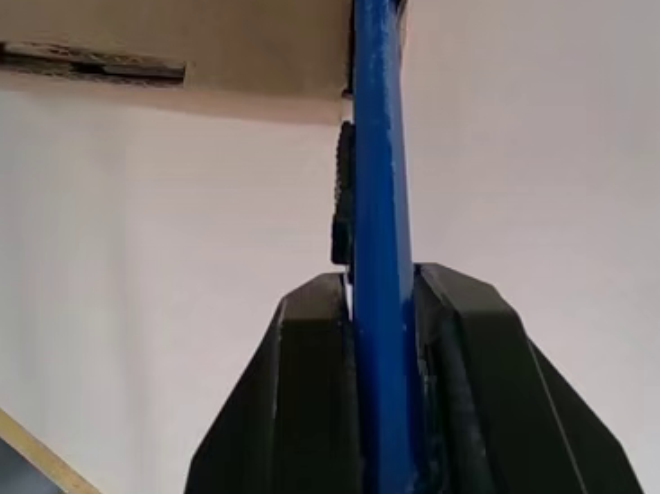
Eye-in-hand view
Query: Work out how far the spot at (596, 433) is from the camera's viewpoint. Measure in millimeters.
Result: about 65 mm
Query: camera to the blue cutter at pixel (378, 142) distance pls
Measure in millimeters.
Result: about 86 mm
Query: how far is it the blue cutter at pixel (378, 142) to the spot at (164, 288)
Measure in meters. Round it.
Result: about 0.13 m
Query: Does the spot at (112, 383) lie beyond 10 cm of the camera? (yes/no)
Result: yes
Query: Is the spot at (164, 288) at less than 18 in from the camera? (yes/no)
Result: yes
